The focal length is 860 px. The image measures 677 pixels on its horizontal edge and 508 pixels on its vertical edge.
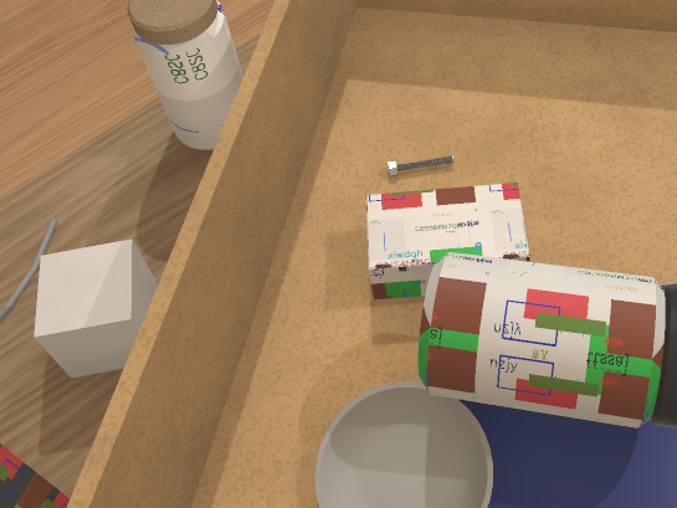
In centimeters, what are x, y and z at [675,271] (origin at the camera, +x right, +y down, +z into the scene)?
(20.8, 1.1, 52.1)

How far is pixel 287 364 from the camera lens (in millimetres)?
521

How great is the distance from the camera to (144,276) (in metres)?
0.535

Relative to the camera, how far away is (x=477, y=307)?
1.361 feet

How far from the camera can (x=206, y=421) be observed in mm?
487

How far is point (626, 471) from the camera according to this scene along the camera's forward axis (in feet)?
1.502

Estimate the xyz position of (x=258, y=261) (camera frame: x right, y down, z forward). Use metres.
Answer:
(-0.049, 0.004, 0.536)

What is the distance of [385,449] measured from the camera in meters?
0.475

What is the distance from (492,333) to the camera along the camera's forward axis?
41.1 centimetres

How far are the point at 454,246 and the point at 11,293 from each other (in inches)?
11.62

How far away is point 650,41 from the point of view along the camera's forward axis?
0.625m

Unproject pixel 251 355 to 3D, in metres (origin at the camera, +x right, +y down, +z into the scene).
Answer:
(-0.053, 0.062, 0.528)

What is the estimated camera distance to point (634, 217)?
545mm
